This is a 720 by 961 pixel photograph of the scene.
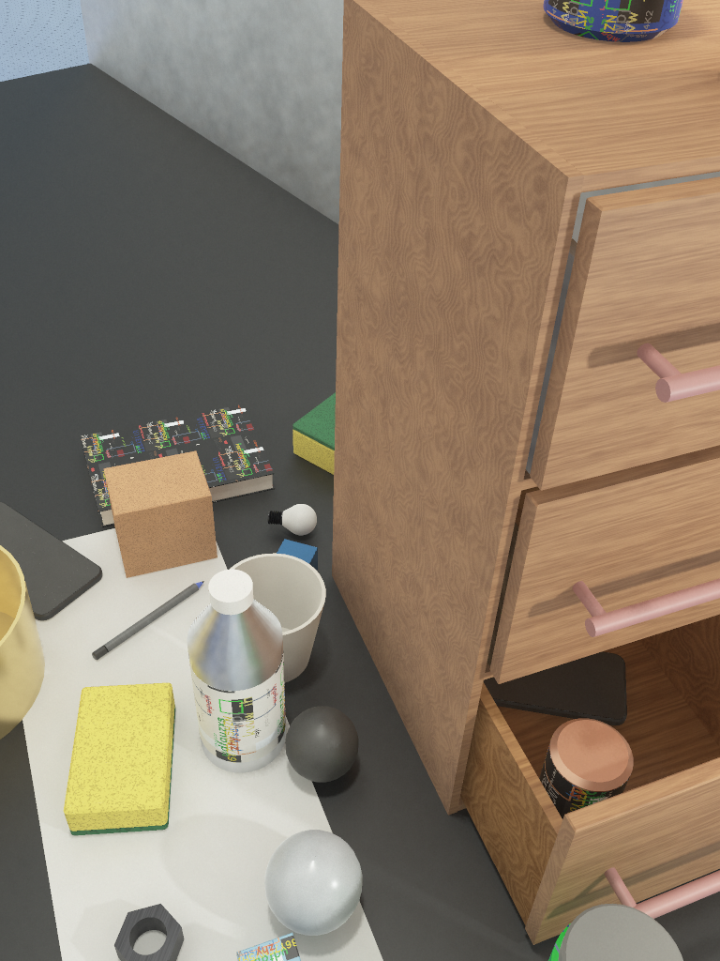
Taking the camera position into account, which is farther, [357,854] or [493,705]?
[357,854]

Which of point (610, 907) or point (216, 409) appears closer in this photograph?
point (610, 907)

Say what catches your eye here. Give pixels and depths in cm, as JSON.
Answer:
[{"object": "ball", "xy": [313, 882], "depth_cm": 62.2}]

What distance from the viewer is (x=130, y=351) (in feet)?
3.824

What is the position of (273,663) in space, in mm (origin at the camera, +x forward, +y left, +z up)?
(681, 62, -130)

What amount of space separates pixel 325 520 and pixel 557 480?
48.9 centimetres

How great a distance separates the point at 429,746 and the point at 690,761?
0.692ft

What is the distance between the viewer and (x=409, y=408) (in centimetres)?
61.5

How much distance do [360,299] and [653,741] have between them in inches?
16.74

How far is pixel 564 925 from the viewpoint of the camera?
649 mm

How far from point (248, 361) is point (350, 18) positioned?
0.622m

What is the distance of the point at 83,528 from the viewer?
3.086 ft

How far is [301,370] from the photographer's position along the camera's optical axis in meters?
1.149

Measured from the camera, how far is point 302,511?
92.5 cm

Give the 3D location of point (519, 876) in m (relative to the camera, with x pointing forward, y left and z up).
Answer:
(0.651, -0.109, -0.269)

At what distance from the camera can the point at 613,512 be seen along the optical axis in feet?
1.740

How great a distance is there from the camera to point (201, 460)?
98.8cm

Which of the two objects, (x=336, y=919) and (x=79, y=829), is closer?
(x=336, y=919)
